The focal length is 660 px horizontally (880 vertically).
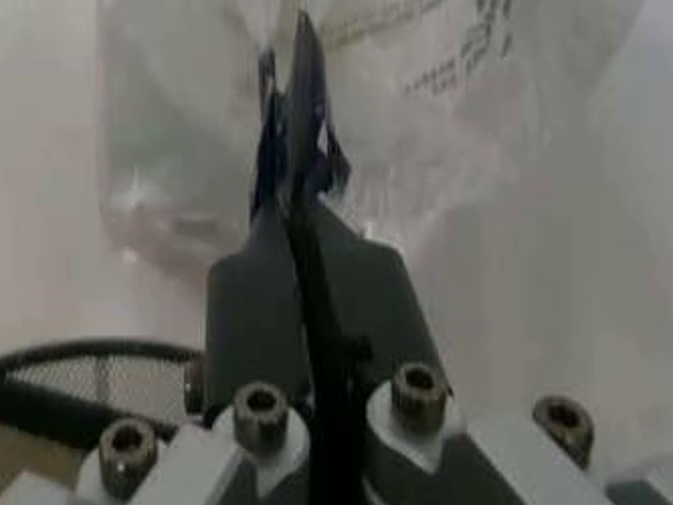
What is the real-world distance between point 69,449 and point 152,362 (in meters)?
0.145

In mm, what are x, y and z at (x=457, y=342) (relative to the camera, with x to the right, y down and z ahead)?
(106, 61, 628)

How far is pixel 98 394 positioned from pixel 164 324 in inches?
4.59

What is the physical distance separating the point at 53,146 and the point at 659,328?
58.3 cm

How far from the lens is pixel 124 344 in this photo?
69.7 centimetres

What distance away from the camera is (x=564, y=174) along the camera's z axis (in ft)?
1.901

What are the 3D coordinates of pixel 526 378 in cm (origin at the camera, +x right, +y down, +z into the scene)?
(16.5, 8.4, 62.6)

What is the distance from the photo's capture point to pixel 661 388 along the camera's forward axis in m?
0.609

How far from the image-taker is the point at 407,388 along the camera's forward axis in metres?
0.093

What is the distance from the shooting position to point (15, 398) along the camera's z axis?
2.435ft

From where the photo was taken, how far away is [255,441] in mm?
86

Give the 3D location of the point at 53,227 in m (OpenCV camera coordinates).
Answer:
(-0.311, -0.021, 0.681)

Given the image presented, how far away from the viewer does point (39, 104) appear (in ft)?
2.135

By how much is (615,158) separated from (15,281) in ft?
2.010

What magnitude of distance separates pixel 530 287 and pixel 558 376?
0.066 meters

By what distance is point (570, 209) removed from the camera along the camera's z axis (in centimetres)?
58.5

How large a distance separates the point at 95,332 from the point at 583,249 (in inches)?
19.24

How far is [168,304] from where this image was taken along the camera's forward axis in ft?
2.221
